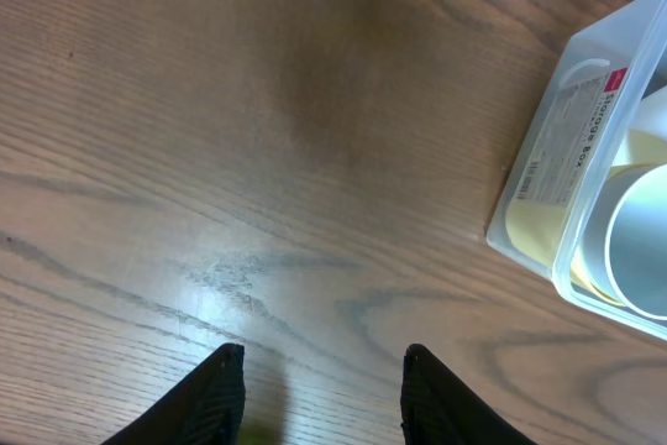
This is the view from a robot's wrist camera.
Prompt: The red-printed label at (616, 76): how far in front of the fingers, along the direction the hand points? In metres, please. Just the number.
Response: 0.149

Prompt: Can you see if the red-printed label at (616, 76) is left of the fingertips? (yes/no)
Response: No

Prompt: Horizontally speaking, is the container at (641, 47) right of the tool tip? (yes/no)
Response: Yes

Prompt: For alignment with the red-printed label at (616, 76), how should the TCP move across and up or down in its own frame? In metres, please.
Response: 0.156 right / 0.051 up

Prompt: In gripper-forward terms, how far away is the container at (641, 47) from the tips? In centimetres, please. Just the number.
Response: 14.1

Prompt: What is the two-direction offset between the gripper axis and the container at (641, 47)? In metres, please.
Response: 0.158 right / 0.065 up

